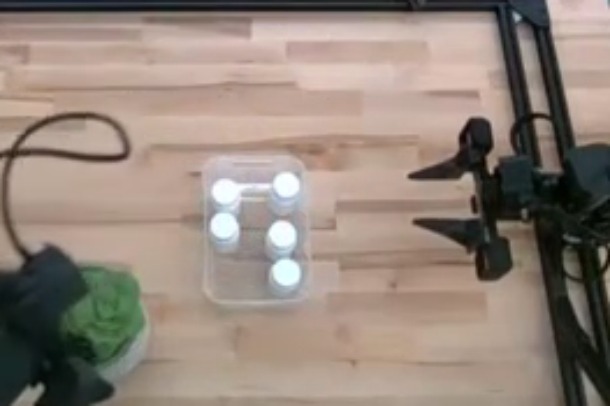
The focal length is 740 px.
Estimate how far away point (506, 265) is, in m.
0.808
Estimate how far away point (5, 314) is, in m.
0.565
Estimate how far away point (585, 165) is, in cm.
77.8
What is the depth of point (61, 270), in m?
0.595
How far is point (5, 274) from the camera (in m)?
0.677
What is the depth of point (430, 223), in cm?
85.4
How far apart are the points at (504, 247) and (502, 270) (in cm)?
2.6
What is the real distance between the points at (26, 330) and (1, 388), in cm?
9.6
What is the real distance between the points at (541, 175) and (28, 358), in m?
0.607
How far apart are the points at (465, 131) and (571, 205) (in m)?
0.145
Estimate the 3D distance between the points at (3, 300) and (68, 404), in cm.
9.7
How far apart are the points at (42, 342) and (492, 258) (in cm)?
49.5
